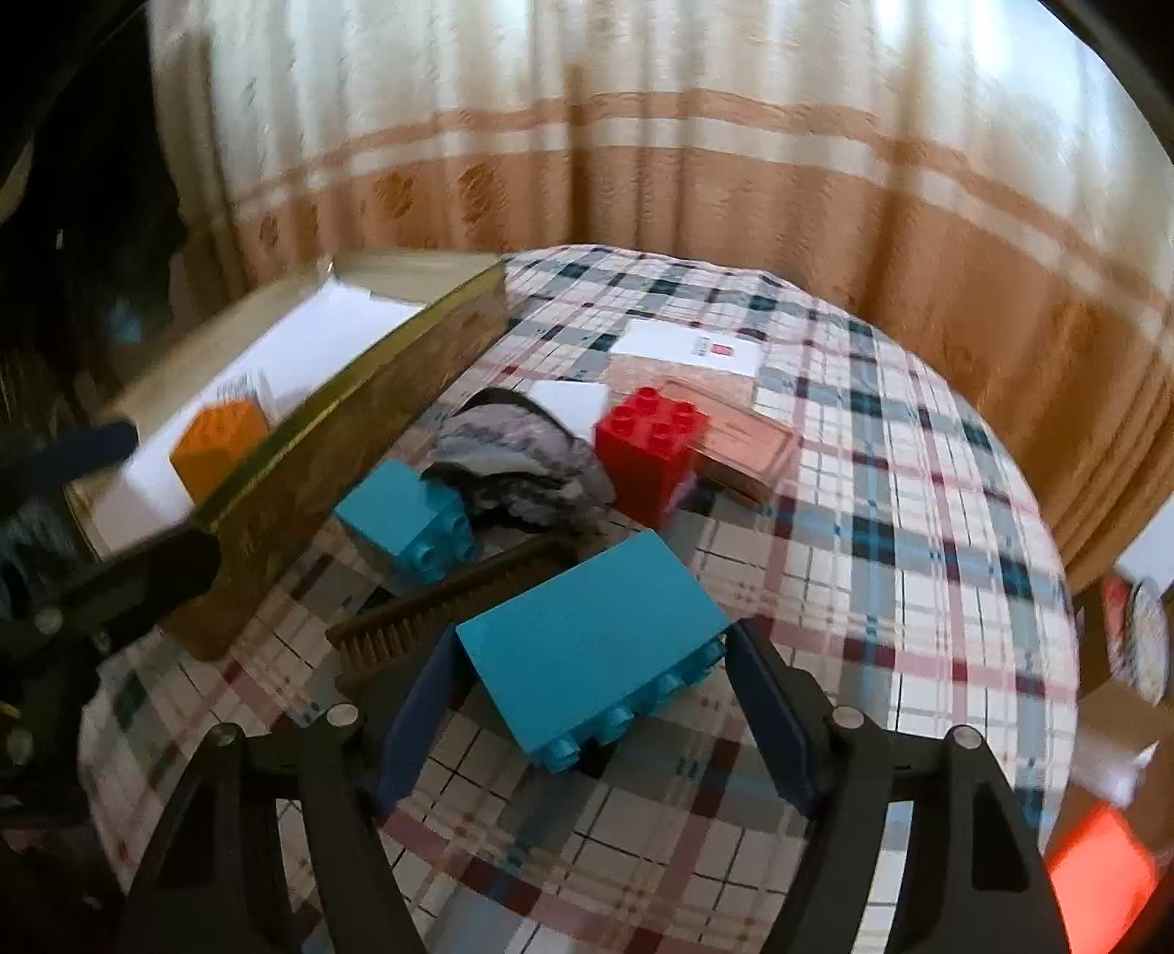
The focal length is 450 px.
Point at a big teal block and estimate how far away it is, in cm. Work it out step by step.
Pixel: (593, 647)
Endpoints: (560, 574), (641, 713)
Span in the image = sqrt((641 - 560)^2 + (713 - 574)^2) = 161 px
True span: about 4.2 cm
Depth = focal length * true span / span in the image = 450 * 4.2 / 161 = 11.7 cm
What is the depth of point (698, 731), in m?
0.118
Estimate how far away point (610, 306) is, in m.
0.314
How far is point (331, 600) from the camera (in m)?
0.150
